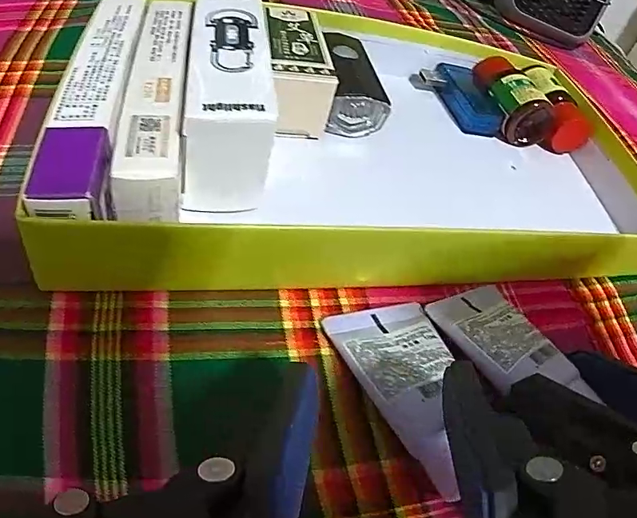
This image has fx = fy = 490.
Which of the two, pixel (12, 511) or pixel (503, 11), is further from the camera?
The more distant is pixel (503, 11).
How far back from the lens is pixel (134, 503)?
Approximately 7.8 cm.
Guess how far pixel (407, 479) is from the lens.
Roughly 13.4 cm from the viewpoint.
Verify: pixel (437, 475) has smaller depth from the camera than pixel (266, 131).
yes
From where this photo was taken, how far away is pixel (0, 152)?
Somewhere near 17.4 cm.
Next, the distance between pixel (0, 152) and pixel (407, 479).
20.0 cm
Let me check the distance from pixel (134, 503) to pixel (437, 475).
About 8.7 cm.
